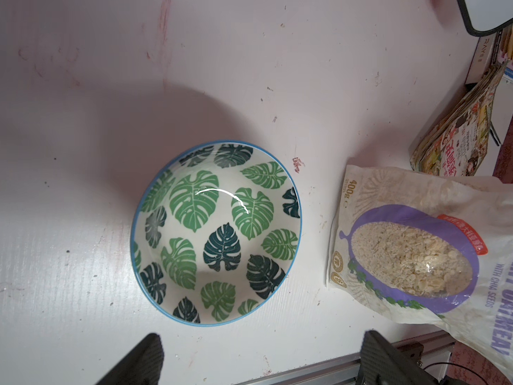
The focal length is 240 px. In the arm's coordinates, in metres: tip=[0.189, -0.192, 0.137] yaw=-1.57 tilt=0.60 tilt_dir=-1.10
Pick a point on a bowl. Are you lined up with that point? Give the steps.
Bowl: at (216, 228)
Spot straight below the gripper: (187, 249)
Error right in the picture ~ 0.026 m
Error up in the picture ~ 0.012 m
Picture right, in the arm's axes = (cos(yaw), sin(yaw)) = (cos(-1.57), sin(-1.57)) = (0.001, -1.000)
Picture up, in the arm's axes = (-sin(yaw), cos(yaw)) = (1.000, 0.001)
Move = error right * picture right + error up * picture up = 0.026 * (0.001, -1.000) + 0.012 * (1.000, 0.001) = (0.012, -0.026) m
Goal = tip + move = (0.189, -0.192) + (0.012, -0.026) = (0.201, -0.218) m
Length of the move = sqrt(0.012**2 + (-0.026)**2) = 0.029 m
Lined up (within 0.02 m)? 0.029 >= 0.02, so no
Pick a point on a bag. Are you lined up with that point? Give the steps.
Bag: at (473, 256)
Spot straight below the gripper: (187, 249)
Error right in the picture ~ 0.188 m
Error up in the picture ~ -0.004 m
Picture right, in the arm's axes = (cos(yaw), sin(yaw)) = (cos(-1.57), sin(-1.57)) = (0.001, -1.000)
Picture up, in the arm's axes = (-sin(yaw), cos(yaw)) = (1.000, 0.001)
Move = error right * picture right + error up * picture up = 0.188 * (0.001, -1.000) + (-0.004) * (1.000, 0.001) = (-0.004, -0.188) m
Goal = tip + move = (0.189, -0.192) + (-0.004, -0.188) = (0.185, -0.380) m
Length of the move = sqrt((-0.004)**2 + (-0.188)**2) = 0.188 m
Lined up (within 0.02 m)? 0.188 >= 0.02, so no
